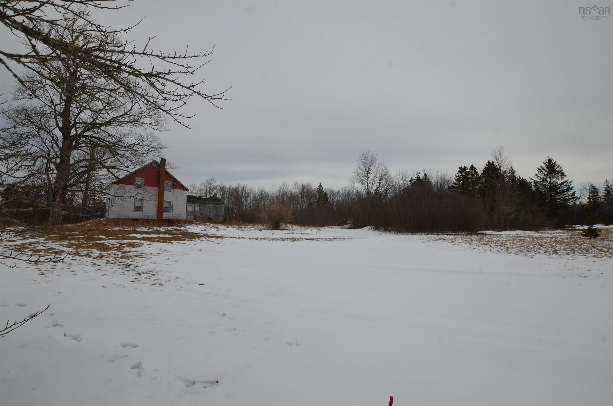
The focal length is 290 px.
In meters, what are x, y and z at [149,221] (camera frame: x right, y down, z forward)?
(-13.32, 1.57, 24.62)

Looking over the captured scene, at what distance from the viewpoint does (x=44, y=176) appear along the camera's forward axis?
2555 millimetres

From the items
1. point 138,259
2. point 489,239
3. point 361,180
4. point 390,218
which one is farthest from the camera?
point 361,180

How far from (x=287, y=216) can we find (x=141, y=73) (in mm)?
22844

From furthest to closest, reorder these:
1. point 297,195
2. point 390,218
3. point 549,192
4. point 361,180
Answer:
point 297,195, point 549,192, point 361,180, point 390,218

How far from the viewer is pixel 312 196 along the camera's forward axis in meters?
69.6

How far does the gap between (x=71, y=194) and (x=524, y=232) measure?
3000 cm

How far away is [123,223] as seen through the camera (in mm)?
19812

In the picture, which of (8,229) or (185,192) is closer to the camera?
(8,229)

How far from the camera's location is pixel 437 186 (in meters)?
33.2

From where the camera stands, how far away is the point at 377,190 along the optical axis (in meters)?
33.1

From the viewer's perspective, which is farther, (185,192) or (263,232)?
(185,192)

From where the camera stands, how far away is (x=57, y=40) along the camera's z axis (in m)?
2.00

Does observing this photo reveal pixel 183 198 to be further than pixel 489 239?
Yes

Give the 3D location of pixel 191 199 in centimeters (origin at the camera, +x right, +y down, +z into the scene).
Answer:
(-1572, -52, 3950)

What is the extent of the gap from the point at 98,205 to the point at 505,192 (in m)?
39.9

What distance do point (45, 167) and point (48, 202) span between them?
51 centimetres

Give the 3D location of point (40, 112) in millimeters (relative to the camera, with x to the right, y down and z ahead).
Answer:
(-8076, -2755, 8812)

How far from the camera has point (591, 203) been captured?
164 feet

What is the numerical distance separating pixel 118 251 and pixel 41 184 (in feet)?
21.9

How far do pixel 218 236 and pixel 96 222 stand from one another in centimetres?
711

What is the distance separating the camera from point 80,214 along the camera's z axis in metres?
2.68

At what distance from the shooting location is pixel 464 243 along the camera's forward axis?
13.0 meters
